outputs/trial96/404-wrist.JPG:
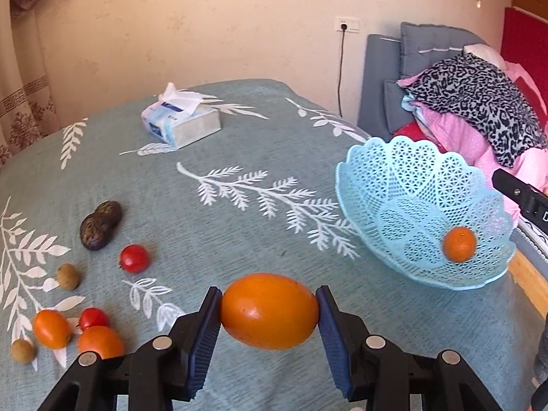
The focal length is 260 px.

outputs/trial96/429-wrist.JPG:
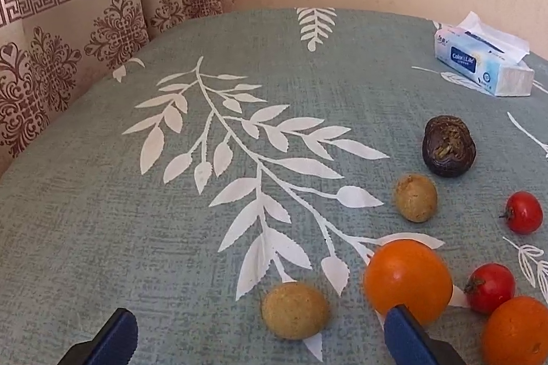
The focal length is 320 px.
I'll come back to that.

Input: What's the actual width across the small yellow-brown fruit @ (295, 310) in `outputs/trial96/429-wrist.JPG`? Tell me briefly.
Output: 0.029 meters, roughly.
